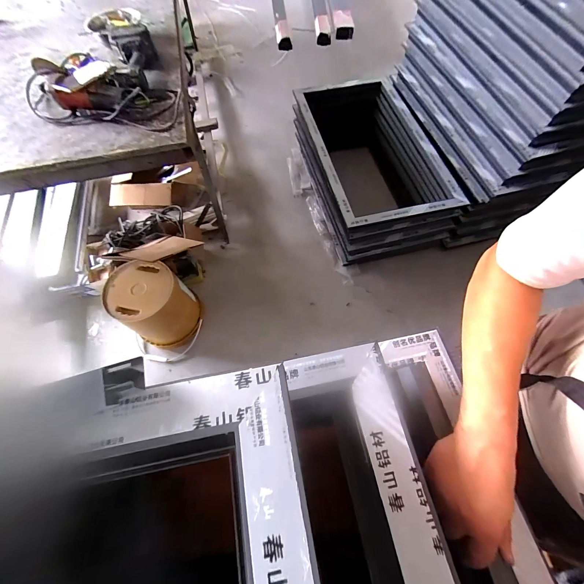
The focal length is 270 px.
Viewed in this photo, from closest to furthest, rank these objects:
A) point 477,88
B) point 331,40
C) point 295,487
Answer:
point 295,487 → point 477,88 → point 331,40

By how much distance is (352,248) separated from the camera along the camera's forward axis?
126.5 centimetres

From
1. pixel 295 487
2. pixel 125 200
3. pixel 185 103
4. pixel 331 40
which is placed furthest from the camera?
pixel 331 40

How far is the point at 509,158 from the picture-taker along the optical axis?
1.013 m

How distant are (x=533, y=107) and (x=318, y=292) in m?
1.046

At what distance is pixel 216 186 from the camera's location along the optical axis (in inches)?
65.61

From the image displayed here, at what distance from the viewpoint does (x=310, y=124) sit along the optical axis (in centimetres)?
137.8

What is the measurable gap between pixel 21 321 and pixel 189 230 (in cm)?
84.3

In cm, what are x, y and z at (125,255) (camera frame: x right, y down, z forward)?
(-66.8, -14.8, 108.8)

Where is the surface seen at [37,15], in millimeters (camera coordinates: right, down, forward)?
(-1017, -1102, 1082)

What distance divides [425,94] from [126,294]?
167.5 centimetres

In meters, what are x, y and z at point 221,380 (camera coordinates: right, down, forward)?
(-0.065, 0.081, 0.248)

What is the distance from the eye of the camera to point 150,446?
22.4cm

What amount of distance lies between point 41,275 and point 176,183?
2.580 feet

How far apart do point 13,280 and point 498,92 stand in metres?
2.117

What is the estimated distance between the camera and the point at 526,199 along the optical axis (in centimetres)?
123.5

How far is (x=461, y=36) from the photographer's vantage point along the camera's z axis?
3.751ft

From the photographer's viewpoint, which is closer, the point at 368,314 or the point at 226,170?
the point at 368,314

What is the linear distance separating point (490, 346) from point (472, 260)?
1.235 meters

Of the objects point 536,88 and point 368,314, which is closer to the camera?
point 536,88

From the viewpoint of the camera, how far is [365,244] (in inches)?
49.26

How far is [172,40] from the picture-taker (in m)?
1.002

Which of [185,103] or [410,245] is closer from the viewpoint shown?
[185,103]
